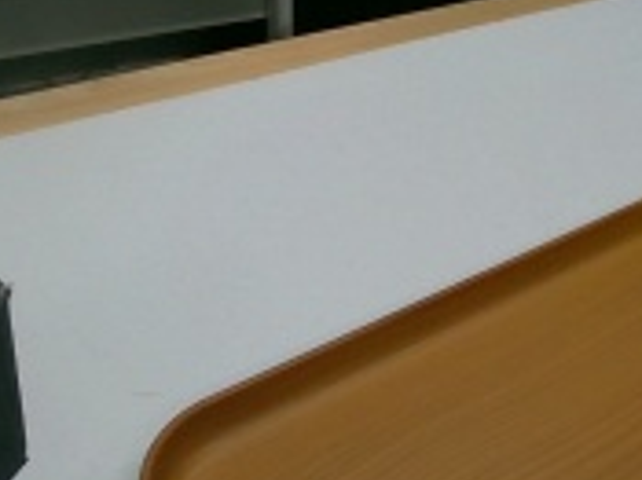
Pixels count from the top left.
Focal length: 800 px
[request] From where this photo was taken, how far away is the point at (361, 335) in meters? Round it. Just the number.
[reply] 0.26
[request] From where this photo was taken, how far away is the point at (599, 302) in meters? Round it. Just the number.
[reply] 0.30
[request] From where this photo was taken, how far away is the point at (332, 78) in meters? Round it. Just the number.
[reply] 0.48
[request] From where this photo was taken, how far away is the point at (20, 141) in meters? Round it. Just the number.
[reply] 0.41
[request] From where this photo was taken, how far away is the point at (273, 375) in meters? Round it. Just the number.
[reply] 0.24
